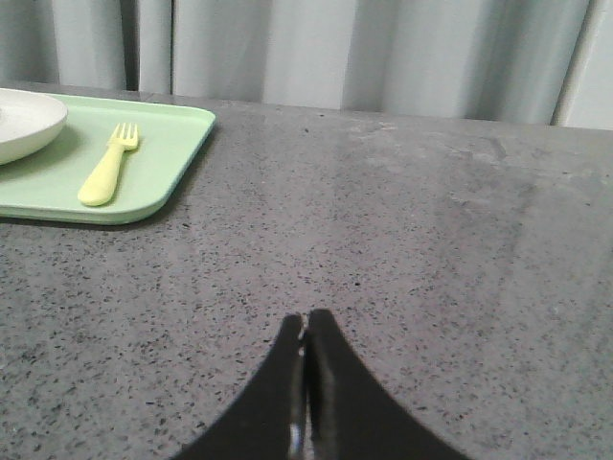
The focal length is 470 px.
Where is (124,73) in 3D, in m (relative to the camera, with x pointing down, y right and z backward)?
(-0.198, -0.244, -0.646)

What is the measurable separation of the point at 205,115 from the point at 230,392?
38.0 cm

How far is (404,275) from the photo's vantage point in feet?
0.946

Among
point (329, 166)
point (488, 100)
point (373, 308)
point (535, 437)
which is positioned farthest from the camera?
point (488, 100)

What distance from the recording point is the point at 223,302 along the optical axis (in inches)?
9.83

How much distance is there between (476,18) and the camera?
59.2 cm

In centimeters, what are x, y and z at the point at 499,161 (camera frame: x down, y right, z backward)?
(-6.1, 20.6, -50.0)

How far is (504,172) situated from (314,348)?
17.02 inches

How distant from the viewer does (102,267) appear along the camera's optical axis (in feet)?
0.882

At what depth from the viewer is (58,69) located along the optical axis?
64.1 centimetres

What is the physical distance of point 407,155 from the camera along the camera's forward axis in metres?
0.491

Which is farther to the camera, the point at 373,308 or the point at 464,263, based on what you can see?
the point at 464,263

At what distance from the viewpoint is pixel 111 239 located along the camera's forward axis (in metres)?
0.297

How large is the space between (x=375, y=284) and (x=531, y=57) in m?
0.494

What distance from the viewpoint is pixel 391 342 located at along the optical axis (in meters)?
0.234

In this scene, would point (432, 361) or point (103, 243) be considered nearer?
point (432, 361)

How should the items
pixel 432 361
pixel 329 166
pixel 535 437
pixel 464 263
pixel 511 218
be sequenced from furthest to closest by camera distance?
pixel 329 166 → pixel 511 218 → pixel 464 263 → pixel 432 361 → pixel 535 437

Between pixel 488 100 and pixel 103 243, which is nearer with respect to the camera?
pixel 103 243

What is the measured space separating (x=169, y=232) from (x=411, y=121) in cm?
41.1

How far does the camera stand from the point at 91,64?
24.79 inches

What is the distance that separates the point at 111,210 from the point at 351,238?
15.8 cm

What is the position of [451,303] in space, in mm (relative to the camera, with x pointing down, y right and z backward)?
(48, 83, -267)

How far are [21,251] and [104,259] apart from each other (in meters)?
0.048
